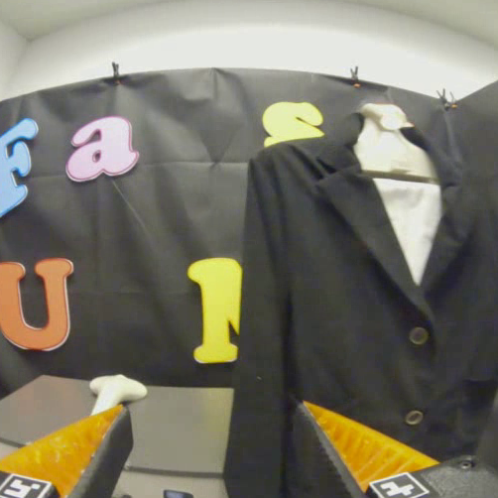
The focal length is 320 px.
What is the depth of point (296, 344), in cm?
34.9
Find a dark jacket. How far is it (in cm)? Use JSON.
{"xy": [373, 346], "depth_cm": 33.6}
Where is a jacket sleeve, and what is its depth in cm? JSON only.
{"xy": [259, 411], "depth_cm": 32.7}
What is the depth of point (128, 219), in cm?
80.1
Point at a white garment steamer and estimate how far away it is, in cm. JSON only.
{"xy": [117, 388], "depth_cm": 52.8}
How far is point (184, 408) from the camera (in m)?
0.538
